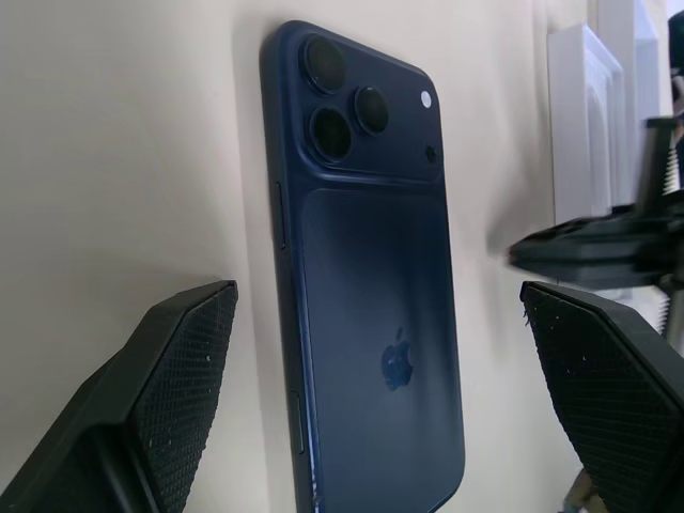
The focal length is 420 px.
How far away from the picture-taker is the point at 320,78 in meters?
0.112

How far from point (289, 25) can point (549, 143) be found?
7.58 inches

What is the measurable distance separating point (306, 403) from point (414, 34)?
5.14 inches

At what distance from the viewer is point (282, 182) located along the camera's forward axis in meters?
0.107

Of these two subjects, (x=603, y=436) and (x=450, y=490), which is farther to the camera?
(x=450, y=490)

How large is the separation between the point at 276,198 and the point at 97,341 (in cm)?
5.2

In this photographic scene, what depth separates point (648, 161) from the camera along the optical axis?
192 mm

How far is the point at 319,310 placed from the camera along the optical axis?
11.1 cm

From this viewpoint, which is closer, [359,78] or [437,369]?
[359,78]

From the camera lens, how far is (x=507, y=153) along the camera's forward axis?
0.205 m

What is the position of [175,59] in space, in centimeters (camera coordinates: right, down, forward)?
(-3.7, -4.5, 9.2)

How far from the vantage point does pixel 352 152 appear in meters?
0.121

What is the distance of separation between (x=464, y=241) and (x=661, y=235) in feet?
0.289

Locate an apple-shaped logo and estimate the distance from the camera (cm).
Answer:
[397, 360], 13.4 cm

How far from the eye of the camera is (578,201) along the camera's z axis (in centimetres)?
23.8

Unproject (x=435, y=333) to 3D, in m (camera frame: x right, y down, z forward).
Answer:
(0.033, 0.026, 0.152)

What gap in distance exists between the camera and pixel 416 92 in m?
0.143

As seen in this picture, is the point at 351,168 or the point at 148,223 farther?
the point at 351,168
